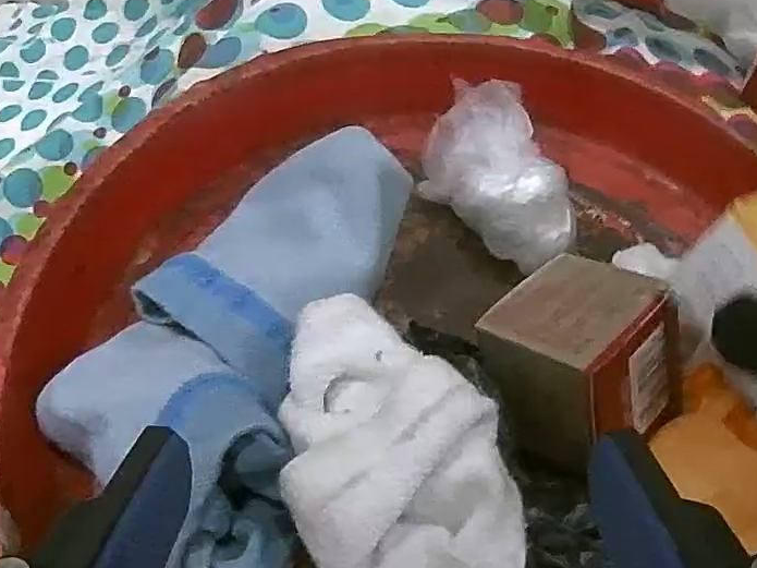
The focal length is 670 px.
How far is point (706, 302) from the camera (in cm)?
16.9
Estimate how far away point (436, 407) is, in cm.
13.7
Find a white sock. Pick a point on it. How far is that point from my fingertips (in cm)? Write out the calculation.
Where the fingertips would meet: pixel (390, 436), depth ≈ 13.1 cm
White sock: pixel (394, 470), depth ≈ 13.1 cm
Ahead = object depth - fingertip depth = 13.1 - 13.1 = 0.0 cm
Right of the fingertips ≈ 0.1 cm
Down from the fingertips ≈ 0.7 cm
Straight-line distance = √(ahead² + right² + down²) = √(0.0² + 0.1² + 0.7²) = 0.7 cm
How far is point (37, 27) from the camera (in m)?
0.517
